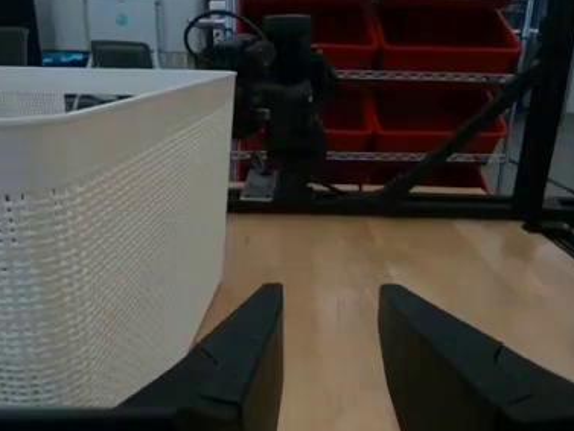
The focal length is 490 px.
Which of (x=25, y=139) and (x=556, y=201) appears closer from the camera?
(x=25, y=139)

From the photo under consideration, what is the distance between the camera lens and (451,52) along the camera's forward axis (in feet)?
6.370

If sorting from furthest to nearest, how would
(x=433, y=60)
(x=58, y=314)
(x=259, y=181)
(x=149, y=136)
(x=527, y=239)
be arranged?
(x=433, y=60), (x=259, y=181), (x=527, y=239), (x=149, y=136), (x=58, y=314)

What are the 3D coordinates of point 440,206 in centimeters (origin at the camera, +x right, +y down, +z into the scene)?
(24.0, -1.4, 76.7)

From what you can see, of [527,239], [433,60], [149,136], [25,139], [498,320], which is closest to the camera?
[25,139]

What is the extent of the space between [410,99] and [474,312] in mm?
1786

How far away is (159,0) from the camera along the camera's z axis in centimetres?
420.2

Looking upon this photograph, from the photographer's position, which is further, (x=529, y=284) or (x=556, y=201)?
(x=556, y=201)

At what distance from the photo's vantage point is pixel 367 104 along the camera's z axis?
203.2 cm

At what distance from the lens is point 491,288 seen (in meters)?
0.528

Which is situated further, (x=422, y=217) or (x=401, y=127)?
(x=401, y=127)

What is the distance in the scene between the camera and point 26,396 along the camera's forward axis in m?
0.200

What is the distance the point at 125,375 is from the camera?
0.257m

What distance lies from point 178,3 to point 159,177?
4416 millimetres

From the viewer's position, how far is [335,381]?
0.372 metres

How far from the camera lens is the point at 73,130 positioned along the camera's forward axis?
17.6cm

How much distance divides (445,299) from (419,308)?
43.9 centimetres

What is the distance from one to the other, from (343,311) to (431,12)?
1.919 meters

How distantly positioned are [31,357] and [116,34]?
4595 mm

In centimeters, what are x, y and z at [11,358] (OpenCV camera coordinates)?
(-10.9, 5.6, 19.3)

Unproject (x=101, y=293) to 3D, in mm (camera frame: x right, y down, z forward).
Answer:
(-81, 34, 216)

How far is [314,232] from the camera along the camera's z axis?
683 millimetres

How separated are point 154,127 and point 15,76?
34.8 centimetres
